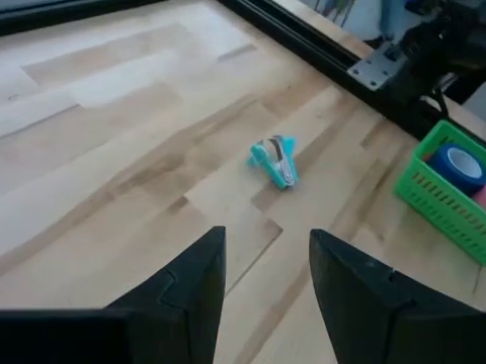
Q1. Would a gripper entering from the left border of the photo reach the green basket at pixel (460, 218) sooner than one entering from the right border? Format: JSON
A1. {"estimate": "no"}

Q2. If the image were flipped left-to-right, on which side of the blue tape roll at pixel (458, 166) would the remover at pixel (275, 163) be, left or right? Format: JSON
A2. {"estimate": "right"}

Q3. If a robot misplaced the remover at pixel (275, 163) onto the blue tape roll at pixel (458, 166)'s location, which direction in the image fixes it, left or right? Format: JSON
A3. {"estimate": "left"}

